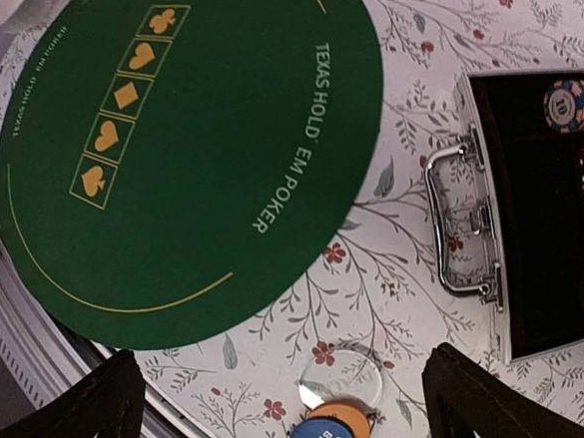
Hey, if I nudge the gripper 10 centimetres forward, are the fingertips going to end up short of the orange disc at (342, 412)?
[A] No
[B] Yes
[A]
From the gripper, is the orange disc at (342, 412) toward the left or right edge of the image?
[A] right
[B] left
[A]
If the fingertips moved straight toward the blue disc at (315, 427) and could travel 40 centimetres, would they fall short of it?
[A] No
[B] Yes
[A]
